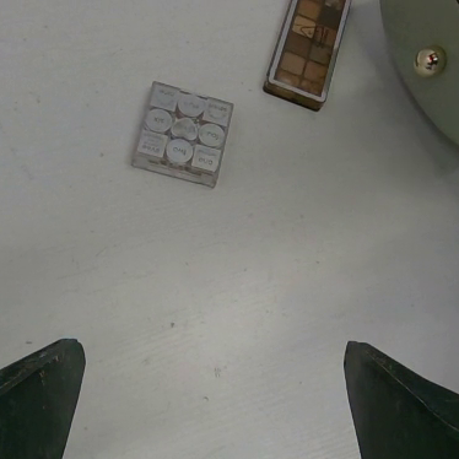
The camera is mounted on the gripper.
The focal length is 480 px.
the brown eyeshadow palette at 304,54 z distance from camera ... 16.0 in
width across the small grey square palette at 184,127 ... 2.5 in
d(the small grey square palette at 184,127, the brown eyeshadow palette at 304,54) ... 5.2 in
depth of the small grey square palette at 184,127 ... 14.3 in
